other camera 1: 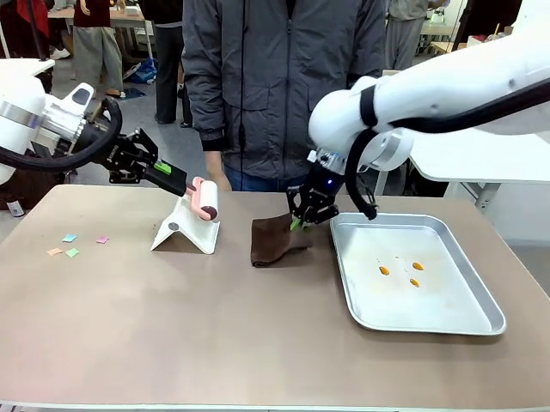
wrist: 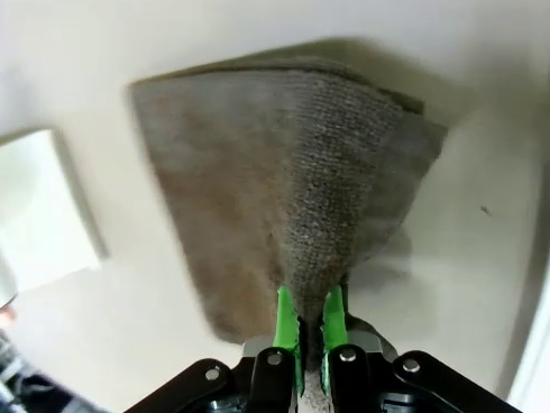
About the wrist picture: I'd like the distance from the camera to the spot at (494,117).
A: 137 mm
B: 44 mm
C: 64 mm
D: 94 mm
A
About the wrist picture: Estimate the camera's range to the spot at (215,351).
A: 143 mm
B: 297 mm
B
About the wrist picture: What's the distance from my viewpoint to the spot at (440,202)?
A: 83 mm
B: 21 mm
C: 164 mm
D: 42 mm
C
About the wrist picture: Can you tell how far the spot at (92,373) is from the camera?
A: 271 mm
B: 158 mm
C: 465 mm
C
